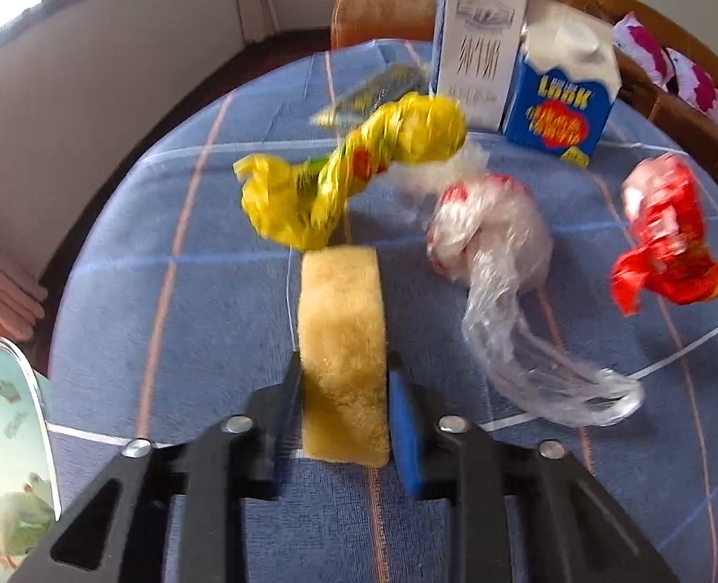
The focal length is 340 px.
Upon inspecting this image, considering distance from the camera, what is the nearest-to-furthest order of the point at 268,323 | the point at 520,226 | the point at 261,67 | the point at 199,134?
the point at 520,226 < the point at 268,323 < the point at 199,134 < the point at 261,67

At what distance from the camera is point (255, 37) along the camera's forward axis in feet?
5.68

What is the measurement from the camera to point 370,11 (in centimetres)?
71.0

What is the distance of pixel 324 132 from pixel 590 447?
0.777ft

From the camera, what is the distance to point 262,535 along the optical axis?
0.09 m

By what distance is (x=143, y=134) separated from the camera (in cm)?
117.2

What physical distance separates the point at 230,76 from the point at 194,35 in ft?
1.44

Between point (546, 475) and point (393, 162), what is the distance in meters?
0.13

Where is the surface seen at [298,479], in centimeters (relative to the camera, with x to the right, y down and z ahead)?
(-2.1, 6.8, 10.7)

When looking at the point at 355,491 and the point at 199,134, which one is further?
the point at 199,134

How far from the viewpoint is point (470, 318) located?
0.12m

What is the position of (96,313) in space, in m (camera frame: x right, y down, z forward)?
(-0.134, 0.013, 0.134)

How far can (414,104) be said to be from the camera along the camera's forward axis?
0.13 meters

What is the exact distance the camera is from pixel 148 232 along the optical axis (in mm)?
161

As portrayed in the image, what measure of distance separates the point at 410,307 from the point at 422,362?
26 millimetres

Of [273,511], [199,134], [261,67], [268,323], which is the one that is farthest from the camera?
[261,67]

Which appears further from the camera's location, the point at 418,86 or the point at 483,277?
the point at 418,86

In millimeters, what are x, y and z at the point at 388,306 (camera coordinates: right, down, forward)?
(13, 6, 145)

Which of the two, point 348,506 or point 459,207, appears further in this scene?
point 459,207

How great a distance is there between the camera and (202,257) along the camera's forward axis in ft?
0.51

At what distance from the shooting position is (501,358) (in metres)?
0.12

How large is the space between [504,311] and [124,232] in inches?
7.93
